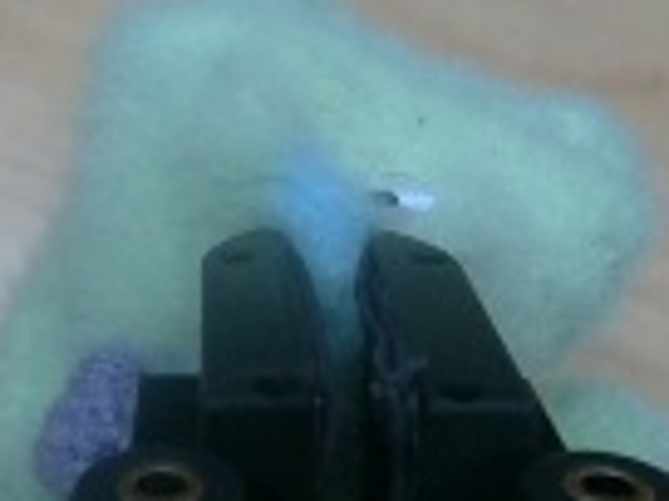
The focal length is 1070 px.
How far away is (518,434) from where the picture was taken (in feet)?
0.24

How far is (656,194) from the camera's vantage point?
0.851ft

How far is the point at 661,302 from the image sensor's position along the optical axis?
242mm

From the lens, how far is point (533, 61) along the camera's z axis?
0.916ft

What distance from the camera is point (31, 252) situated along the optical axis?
0.745ft

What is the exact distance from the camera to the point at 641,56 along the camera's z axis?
285 mm

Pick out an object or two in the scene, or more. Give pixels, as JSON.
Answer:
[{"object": "lifted green mitten", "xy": [332, 213]}]

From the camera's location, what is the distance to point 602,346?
23.3 cm

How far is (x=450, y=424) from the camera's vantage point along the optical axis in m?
0.07
